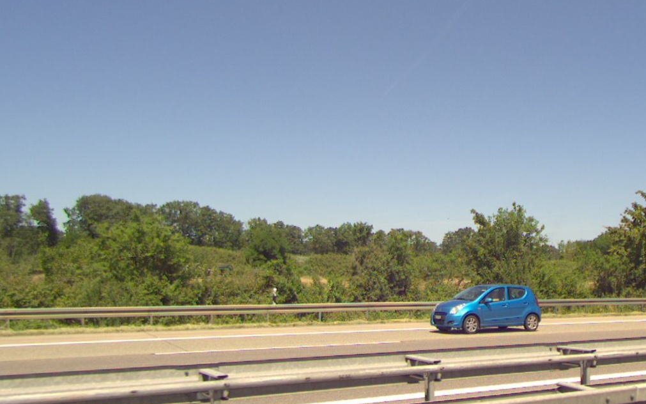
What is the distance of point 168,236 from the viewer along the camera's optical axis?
82.9ft

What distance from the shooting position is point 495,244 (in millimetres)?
30434

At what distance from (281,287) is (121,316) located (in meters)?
6.29

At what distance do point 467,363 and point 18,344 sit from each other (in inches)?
467

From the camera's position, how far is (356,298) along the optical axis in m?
24.1

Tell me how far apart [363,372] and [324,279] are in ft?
72.9

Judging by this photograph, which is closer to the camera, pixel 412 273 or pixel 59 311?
pixel 59 311

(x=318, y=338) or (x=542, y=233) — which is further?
(x=542, y=233)

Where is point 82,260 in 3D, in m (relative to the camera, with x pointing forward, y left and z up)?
(24.93, 8.92, -2.18)

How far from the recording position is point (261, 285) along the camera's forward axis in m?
26.9

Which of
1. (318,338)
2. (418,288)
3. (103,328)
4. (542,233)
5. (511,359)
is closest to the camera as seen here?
(511,359)

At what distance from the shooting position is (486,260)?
30421mm

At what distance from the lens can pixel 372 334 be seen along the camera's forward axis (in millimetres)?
16399

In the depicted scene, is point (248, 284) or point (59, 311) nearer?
point (59, 311)

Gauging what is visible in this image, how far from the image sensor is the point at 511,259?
30.0m

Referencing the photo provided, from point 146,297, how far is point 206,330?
6920mm

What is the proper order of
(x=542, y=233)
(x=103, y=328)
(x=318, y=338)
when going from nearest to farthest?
1. (x=318, y=338)
2. (x=103, y=328)
3. (x=542, y=233)

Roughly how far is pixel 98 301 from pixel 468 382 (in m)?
17.8

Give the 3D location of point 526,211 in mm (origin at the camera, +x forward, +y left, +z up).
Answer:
(31513, -10532, -444)

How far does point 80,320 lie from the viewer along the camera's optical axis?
2071 centimetres

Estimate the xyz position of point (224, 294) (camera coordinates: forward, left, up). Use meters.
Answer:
(25.34, 3.81, -3.54)

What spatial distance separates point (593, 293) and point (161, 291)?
21.5 meters

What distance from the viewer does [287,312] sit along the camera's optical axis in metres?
25.6
